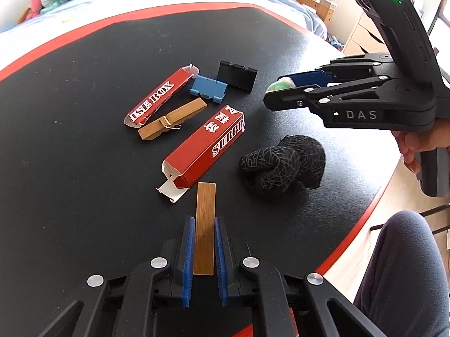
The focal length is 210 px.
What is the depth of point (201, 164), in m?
0.15
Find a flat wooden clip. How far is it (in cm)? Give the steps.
Position in the image: (204, 229)
Edges: (203, 275), (205, 182)
Apparent size = √((205 − 203)² + (275 − 182)²) = 93 px
Physical size ≈ 5.9 cm
Depth = focal length × physical size / apparent size = 210 × 5.9 / 93 = 13.3 cm
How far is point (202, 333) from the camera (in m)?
0.10
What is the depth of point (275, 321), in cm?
4.8
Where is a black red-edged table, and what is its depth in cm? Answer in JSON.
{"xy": [68, 201], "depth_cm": 13.0}
